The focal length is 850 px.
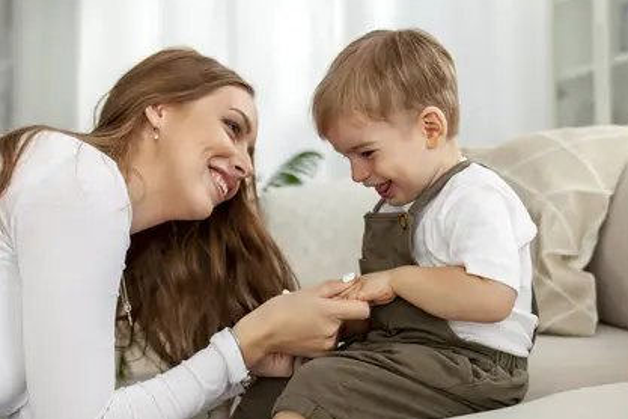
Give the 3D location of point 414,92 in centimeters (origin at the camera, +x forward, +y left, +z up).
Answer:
(137, -16, 18)

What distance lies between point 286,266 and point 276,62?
2301mm

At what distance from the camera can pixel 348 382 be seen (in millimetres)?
1159

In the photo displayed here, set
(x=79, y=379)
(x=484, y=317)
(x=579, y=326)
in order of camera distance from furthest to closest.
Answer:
(x=579, y=326) > (x=484, y=317) > (x=79, y=379)

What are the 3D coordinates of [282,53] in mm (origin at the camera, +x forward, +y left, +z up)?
(3770, 140, 685)

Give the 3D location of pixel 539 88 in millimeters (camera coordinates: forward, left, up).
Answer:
(3736, -970, 520)

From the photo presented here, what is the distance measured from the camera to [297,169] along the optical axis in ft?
11.5

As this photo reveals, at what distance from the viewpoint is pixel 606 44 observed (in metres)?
3.37

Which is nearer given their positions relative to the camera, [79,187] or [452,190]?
[79,187]

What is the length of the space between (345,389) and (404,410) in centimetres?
9

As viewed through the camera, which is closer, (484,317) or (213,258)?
(484,317)

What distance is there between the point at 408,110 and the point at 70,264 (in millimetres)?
624

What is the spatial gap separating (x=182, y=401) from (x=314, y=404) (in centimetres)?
18

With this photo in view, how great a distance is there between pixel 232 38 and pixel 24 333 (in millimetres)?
2975

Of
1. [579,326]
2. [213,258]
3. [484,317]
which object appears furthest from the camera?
[579,326]

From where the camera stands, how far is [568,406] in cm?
107

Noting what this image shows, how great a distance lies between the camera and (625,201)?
1.92 metres

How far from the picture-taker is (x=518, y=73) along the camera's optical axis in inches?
147

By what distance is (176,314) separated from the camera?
1.47 metres

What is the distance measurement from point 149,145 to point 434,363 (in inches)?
20.5

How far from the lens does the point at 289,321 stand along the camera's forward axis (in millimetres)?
1239

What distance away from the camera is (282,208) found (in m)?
2.52

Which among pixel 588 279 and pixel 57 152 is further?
pixel 588 279
